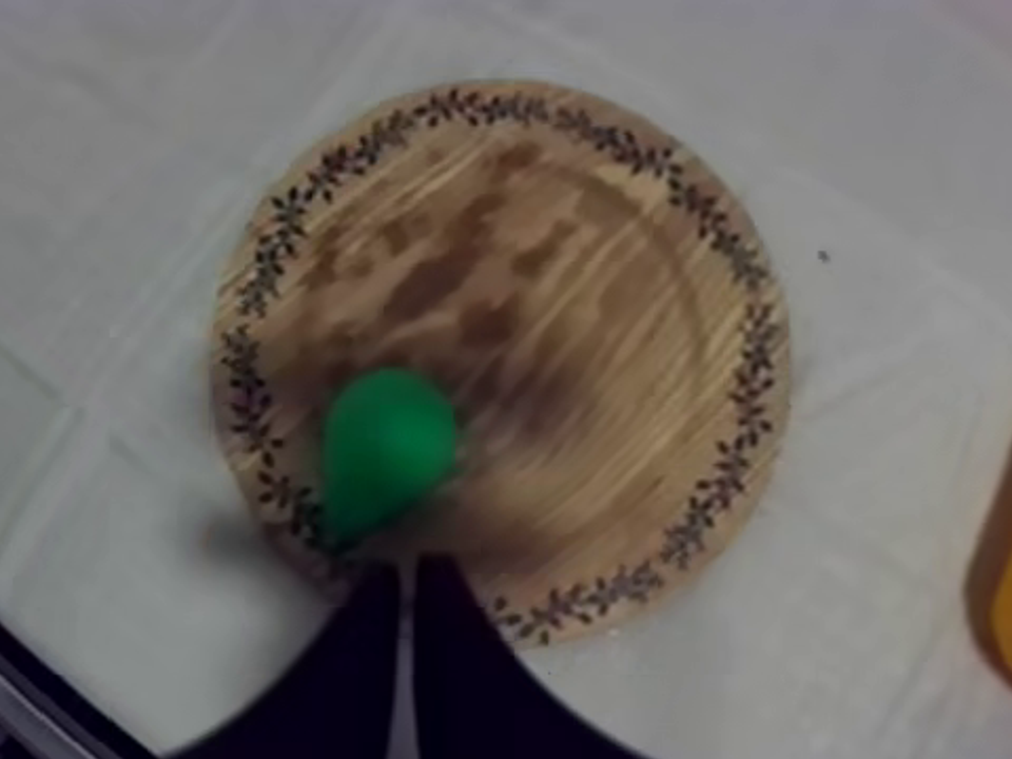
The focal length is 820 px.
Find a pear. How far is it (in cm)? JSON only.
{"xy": [384, 448], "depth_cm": 36.6}
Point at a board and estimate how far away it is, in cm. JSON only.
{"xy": [591, 275], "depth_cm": 42.8}
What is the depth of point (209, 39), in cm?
46.5
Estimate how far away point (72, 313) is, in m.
0.440
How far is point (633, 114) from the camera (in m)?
0.433
